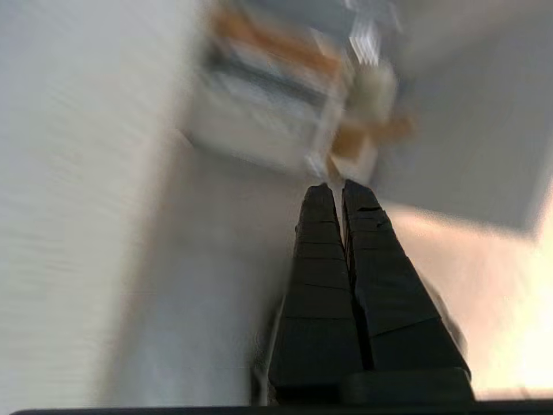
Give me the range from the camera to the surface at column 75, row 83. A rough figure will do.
about 231 mm

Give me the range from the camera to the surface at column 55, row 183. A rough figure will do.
about 232 mm

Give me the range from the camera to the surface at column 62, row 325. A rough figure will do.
about 237 mm

